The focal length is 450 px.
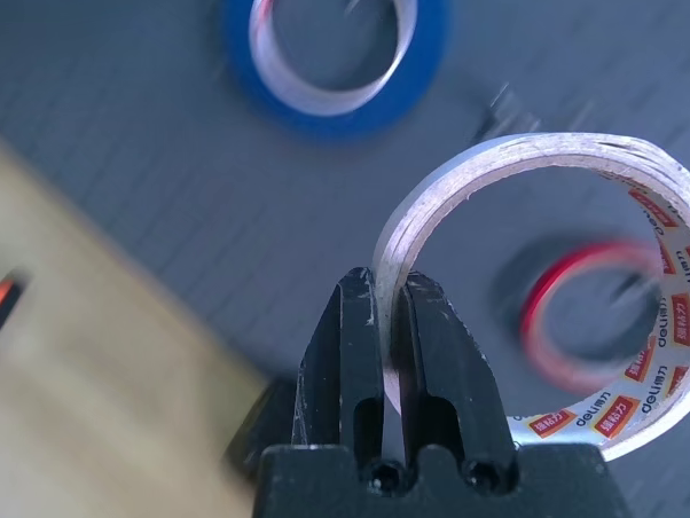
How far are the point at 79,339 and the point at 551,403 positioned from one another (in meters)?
0.301

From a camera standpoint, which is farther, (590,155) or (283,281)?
(283,281)

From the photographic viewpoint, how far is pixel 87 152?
0.301 m

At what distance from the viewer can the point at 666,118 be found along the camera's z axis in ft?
0.723

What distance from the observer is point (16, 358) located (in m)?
0.236

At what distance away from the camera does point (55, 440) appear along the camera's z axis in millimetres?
224

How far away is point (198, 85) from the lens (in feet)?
0.874

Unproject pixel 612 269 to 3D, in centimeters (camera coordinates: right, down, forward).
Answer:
(15.1, 0.6, 25.0)

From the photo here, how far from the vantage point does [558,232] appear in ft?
0.829

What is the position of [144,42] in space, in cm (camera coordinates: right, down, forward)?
(-11.8, -12.8, 26.4)

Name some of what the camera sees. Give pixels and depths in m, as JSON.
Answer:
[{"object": "roll", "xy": [536, 147], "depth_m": 0.099}]

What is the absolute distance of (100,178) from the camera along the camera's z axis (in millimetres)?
306

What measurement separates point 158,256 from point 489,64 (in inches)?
9.66

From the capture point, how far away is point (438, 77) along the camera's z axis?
0.235m

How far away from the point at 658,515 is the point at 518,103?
0.996 feet

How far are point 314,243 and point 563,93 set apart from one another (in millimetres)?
162

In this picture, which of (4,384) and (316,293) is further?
(316,293)

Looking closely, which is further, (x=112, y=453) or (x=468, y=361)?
(x=112, y=453)
